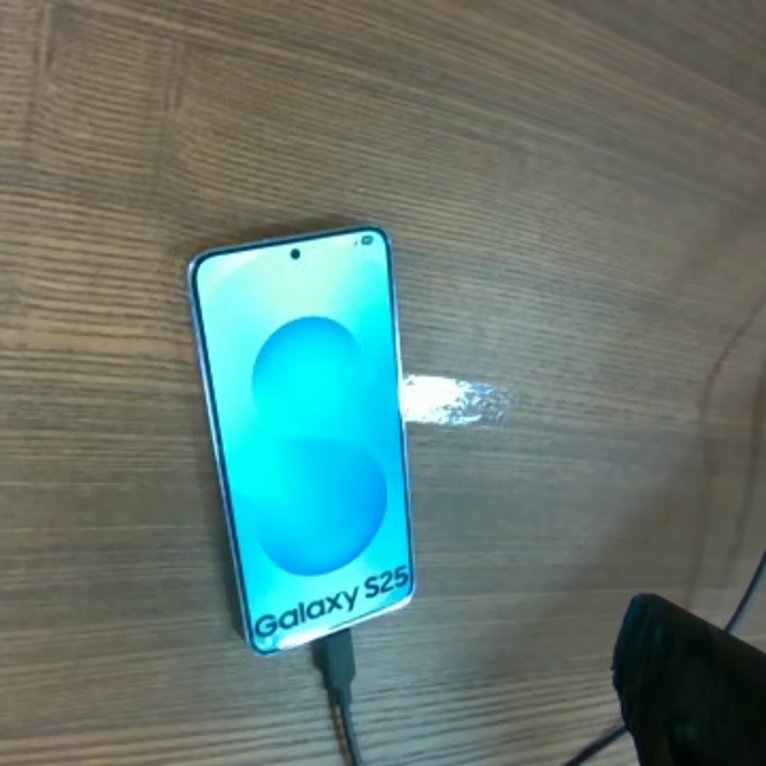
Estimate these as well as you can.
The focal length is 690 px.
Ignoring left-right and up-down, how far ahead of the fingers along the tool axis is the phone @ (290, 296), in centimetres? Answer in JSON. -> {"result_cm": 14.0}
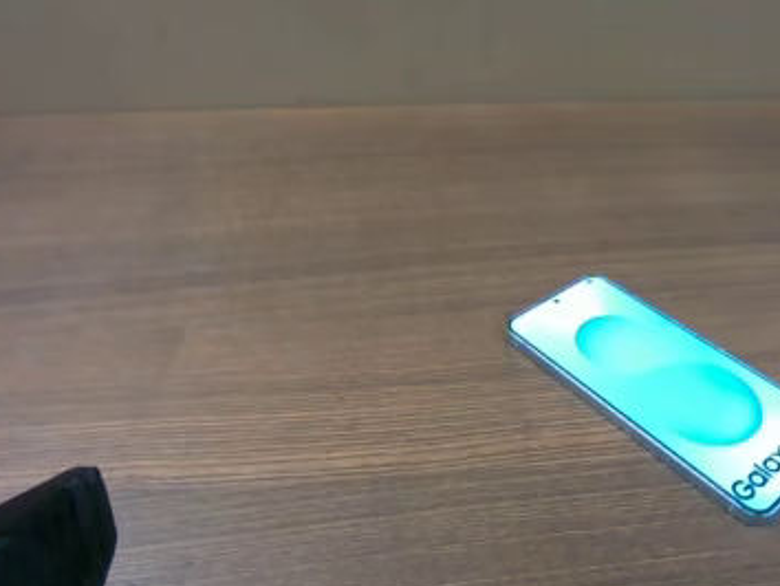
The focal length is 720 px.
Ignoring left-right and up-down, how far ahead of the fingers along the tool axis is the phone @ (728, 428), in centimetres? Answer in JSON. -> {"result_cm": 17.0}
